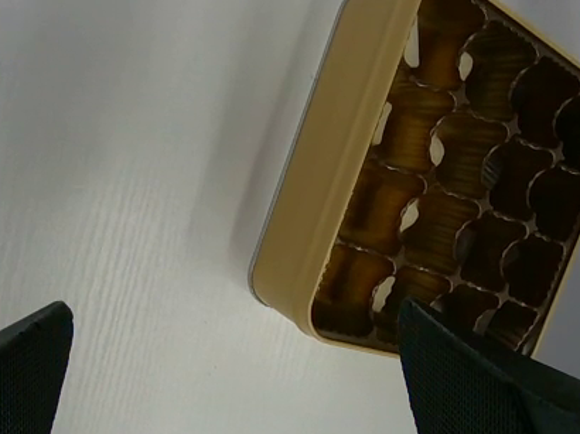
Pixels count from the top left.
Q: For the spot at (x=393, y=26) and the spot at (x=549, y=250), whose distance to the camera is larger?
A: Comparing how far the spot at (x=393, y=26) and the spot at (x=549, y=250) are from the camera, the farther is the spot at (x=549, y=250).
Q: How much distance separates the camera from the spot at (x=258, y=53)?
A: From where the picture was taken, the spot at (x=258, y=53) is about 27.9 centimeters away.
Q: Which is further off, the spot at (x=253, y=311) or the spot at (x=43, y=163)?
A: Of the two, the spot at (x=253, y=311) and the spot at (x=43, y=163), the farther is the spot at (x=253, y=311).
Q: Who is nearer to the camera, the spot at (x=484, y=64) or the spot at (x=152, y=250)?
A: Between the spot at (x=484, y=64) and the spot at (x=152, y=250), the one more in the foreground is the spot at (x=152, y=250).
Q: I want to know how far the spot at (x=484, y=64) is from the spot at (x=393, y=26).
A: The distance separating the spot at (x=484, y=64) and the spot at (x=393, y=26) is roughly 8.4 centimeters.
